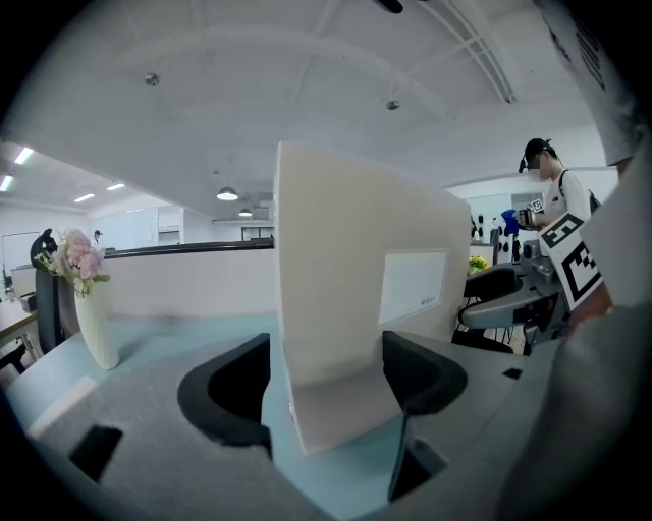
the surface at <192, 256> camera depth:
0.4 m
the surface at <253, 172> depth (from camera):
4.2 m
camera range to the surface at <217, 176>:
3.8 m
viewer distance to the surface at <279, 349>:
0.3 m
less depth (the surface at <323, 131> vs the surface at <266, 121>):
the surface at <266, 121>
